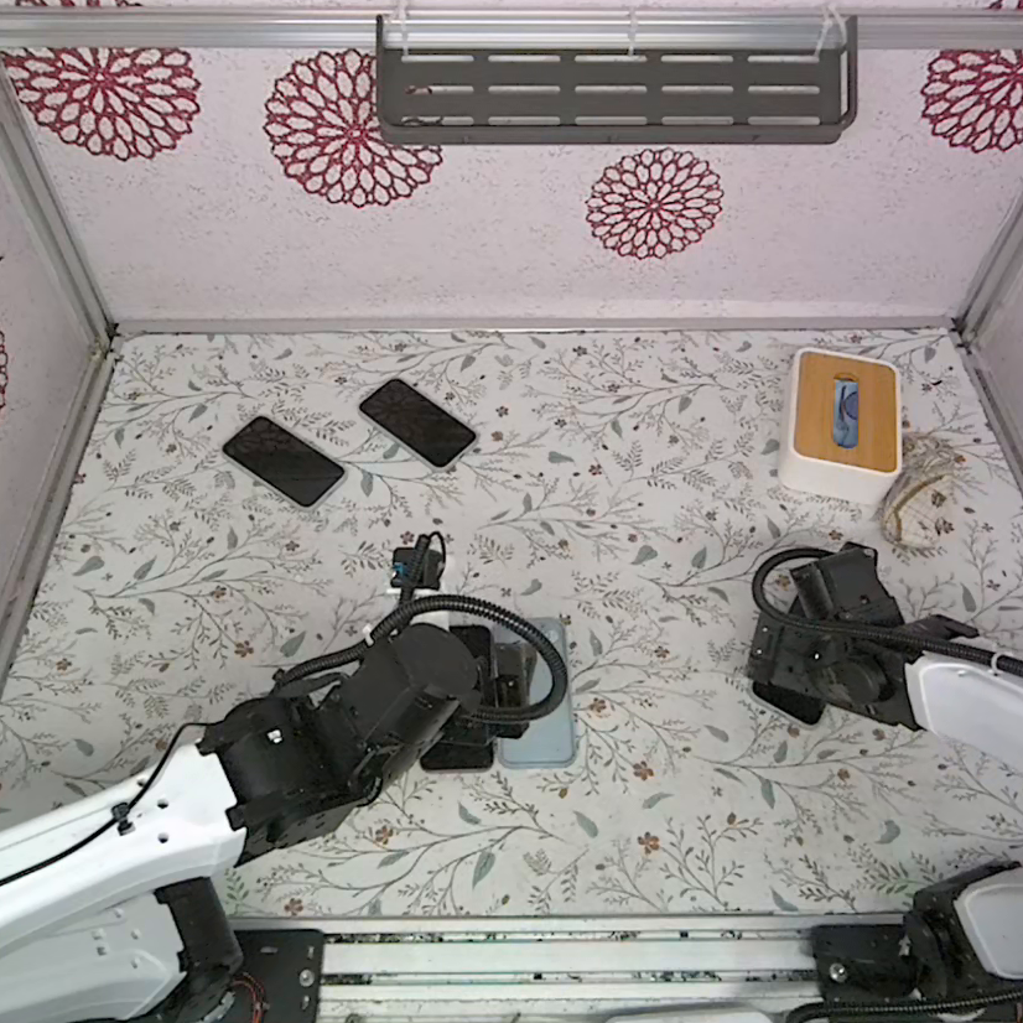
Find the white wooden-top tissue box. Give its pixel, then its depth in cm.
(846, 410), 110.5 cm
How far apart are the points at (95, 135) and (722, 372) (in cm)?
80.5
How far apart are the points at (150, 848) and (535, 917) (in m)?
0.422
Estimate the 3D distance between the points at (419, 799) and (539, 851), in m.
0.120
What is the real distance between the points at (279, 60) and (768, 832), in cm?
91.1
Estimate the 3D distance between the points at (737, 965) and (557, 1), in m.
0.911
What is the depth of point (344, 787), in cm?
57.1
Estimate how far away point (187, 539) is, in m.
1.030
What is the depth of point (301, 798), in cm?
54.1
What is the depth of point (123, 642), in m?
0.954
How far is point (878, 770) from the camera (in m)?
0.873
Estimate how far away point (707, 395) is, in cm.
116.9
